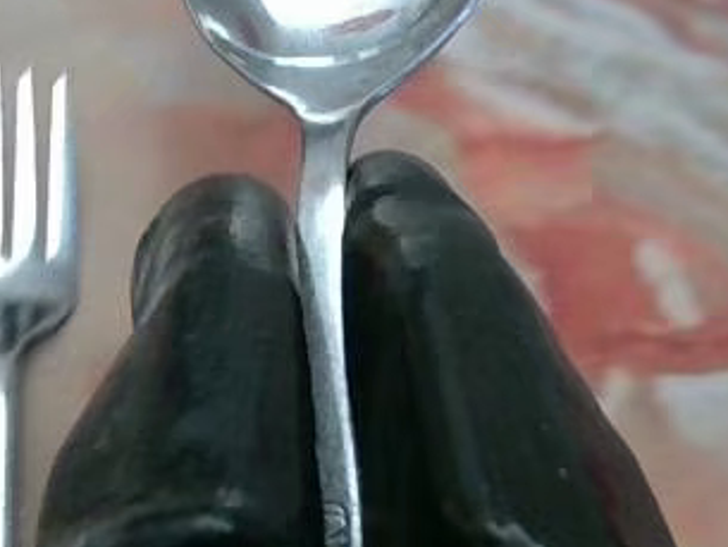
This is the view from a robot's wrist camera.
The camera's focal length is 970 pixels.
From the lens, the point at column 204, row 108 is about 21.2 centimetres away.
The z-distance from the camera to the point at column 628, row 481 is 6.8 centimetres.
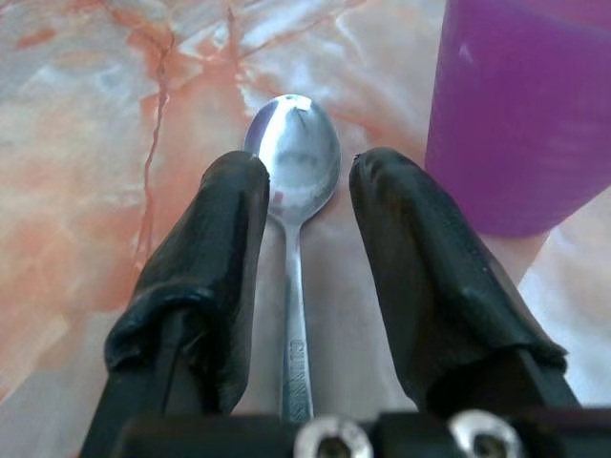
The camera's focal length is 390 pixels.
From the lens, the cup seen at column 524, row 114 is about 9.2 centimetres away.
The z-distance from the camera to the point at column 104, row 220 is 15.5 centimetres.
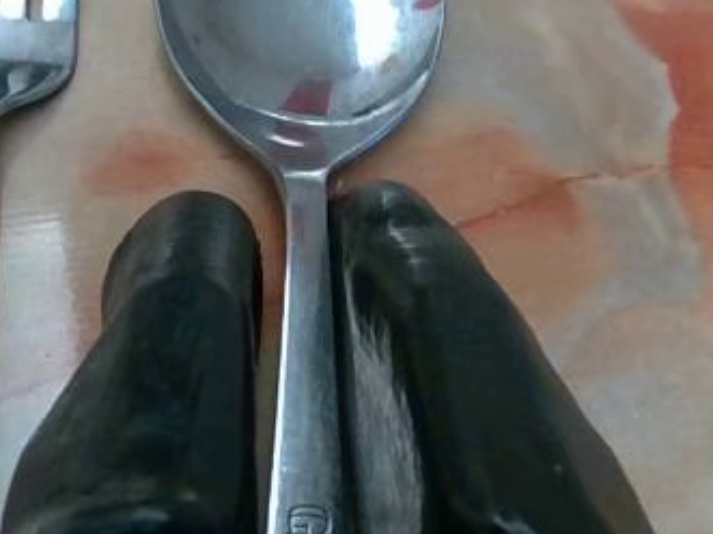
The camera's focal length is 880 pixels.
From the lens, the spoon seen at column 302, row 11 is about 12.0 centimetres away.
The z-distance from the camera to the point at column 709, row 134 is 13.9 centimetres.
